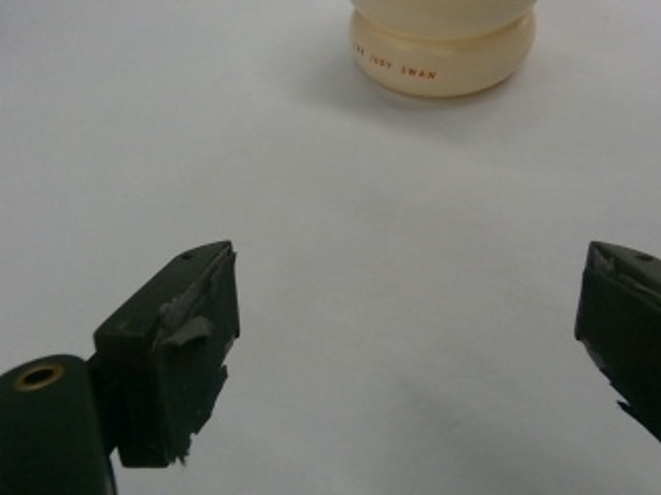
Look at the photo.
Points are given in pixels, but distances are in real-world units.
distance from the spot at (244, 196) to the spot at (155, 44): 17.4 centimeters.
closer to camera (the spot at (244, 196) vs the spot at (312, 432)): The spot at (312, 432).
closer to viewer the spot at (207, 450) vs the spot at (155, 44): The spot at (207, 450).
the spot at (525, 407) vs the spot at (391, 306) farther: The spot at (391, 306).
